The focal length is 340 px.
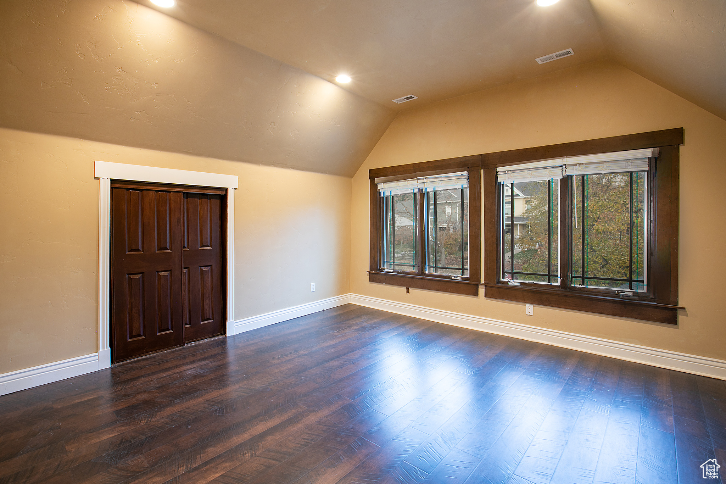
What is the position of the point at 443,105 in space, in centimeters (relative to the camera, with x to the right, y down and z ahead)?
(108, -183, 459)

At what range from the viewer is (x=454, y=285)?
454cm

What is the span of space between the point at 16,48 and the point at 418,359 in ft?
13.1

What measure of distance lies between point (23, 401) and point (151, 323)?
1.09 metres

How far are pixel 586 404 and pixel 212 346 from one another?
3.55 m

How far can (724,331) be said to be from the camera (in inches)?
115

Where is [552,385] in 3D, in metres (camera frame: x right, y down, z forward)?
(1.55, 1.18, 2.81)

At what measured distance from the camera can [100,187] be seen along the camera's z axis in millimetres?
3154

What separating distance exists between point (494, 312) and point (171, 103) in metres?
4.16

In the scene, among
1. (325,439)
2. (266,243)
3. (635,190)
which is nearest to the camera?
(325,439)

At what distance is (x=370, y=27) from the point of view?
283 centimetres

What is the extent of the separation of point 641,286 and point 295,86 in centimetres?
407

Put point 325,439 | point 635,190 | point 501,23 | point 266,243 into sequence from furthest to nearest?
1. point 266,243
2. point 635,190
3. point 501,23
4. point 325,439

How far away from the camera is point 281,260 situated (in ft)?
15.5

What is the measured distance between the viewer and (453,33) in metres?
2.91

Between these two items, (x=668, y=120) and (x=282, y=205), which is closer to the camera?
(x=668, y=120)

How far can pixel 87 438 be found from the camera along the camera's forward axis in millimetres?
2125

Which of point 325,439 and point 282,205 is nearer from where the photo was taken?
point 325,439

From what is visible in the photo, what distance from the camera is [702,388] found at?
109 inches

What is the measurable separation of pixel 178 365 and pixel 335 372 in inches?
59.9

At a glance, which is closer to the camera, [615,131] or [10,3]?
[10,3]

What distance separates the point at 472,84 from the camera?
402 cm

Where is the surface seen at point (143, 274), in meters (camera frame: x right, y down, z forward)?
(-2.23, 0.33, 3.48)
